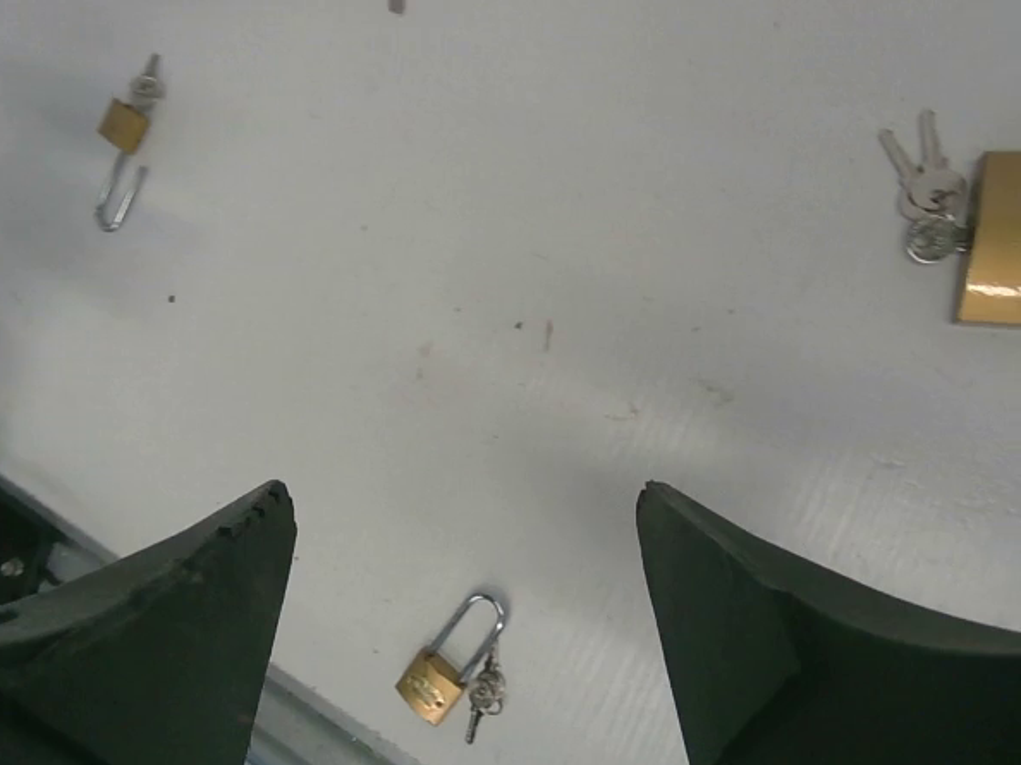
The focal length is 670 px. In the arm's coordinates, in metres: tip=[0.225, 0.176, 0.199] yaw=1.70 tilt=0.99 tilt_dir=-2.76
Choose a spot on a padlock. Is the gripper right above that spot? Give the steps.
Padlock: pixel (430, 686)
Spot straight below the gripper: (611, 476)
Error right in the picture ≈ -0.090 m
Error up in the picture ≈ -0.106 m
Picture right, in the arm's axes = (cos(yaw), sin(yaw)) = (cos(1.70), sin(1.70)) = (-0.129, 0.992)
Picture up, in the arm's axes = (-sin(yaw), cos(yaw)) = (-0.992, -0.129)
Move = error right · picture right + error up · picture up = -0.090 · (-0.129, 0.992) + (-0.106) · (-0.992, -0.129) = (0.117, -0.076) m
New position = tip + move = (0.225, 0.176) + (0.117, -0.076) = (0.342, 0.100) m
Length of the move = √(0.117² + (-0.076)²) = 0.140 m
Lined up (within 0.02 m)? 0.140 ≥ 0.02, so no
